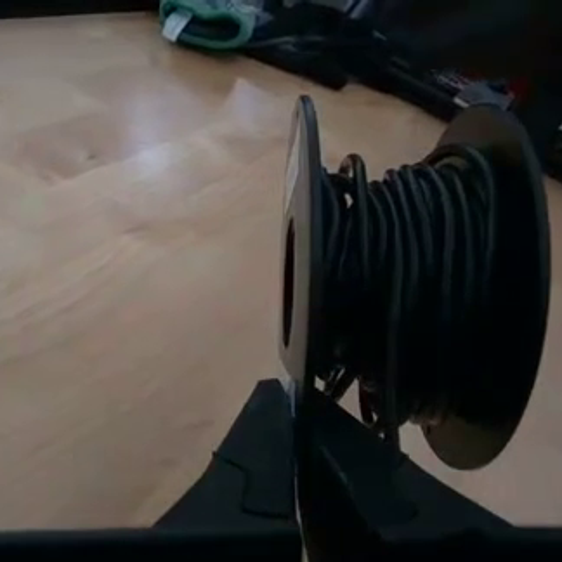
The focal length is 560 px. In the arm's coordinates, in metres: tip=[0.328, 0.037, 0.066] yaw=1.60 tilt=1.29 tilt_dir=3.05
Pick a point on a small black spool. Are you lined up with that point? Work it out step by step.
Small black spool: at (469, 434)
Going straight down, the gripper lands at: (298, 414)
Offset right in the image ~ 0.027 m
Offset up in the image ~ -0.008 m
Image right, in the arm's axes = (cos(yaw), sin(yaw)) = (cos(1.60), sin(1.60)) = (-0.029, 1.000)
Image up, in the arm's axes = (-sin(yaw), cos(yaw)) = (-1.000, -0.029)
Move = offset right * image right + offset up * image up = 0.027 * (-0.029, 1.000) + (-0.008) * (-1.000, -0.029) = (0.007, 0.027) m
Goal = tip + move = (0.328, 0.037) + (0.007, 0.027) = (0.335, 0.064) m
Distance to move = sqrt(0.007**2 + 0.027**2) = 0.028 m
Lined up (within 0.02 m)? 0.028 >= 0.02, so no
